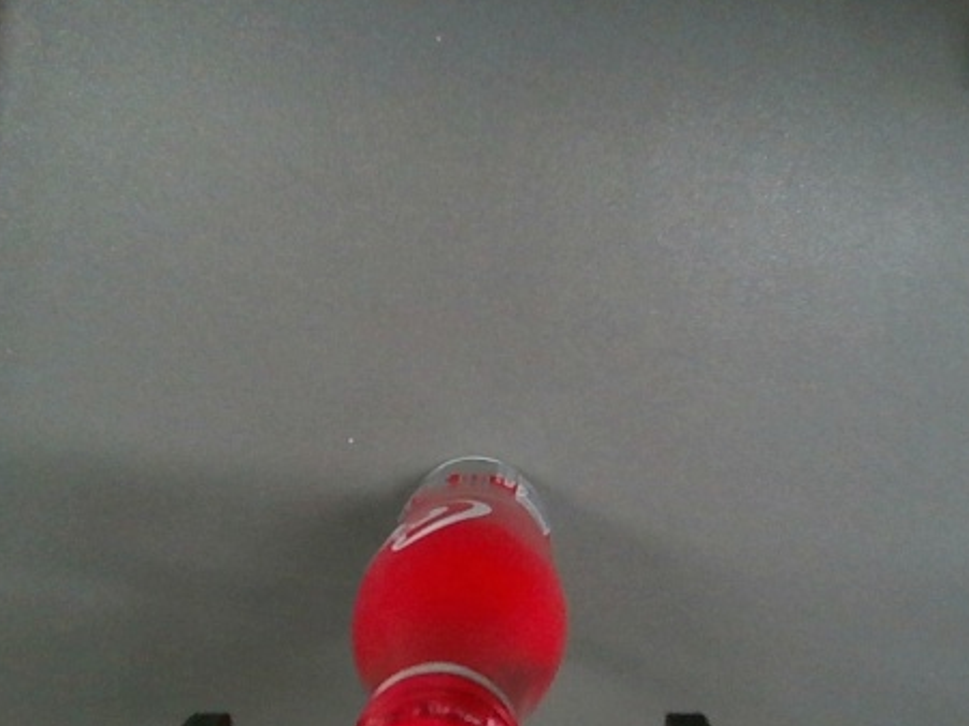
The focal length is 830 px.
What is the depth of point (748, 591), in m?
0.312
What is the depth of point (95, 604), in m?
0.307
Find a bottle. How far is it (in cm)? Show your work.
Location: (460, 613)
Opposite edges: (357, 661), (554, 672)
Apparent size = √((554 − 357)² + (672 − 661)²) = 197 px
Physical size ≈ 4.3 cm
Distance from the camera = focal length × physical size ÷ apparent size = 830 × 4.3 ÷ 197 = 18.1 cm
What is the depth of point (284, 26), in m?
0.282
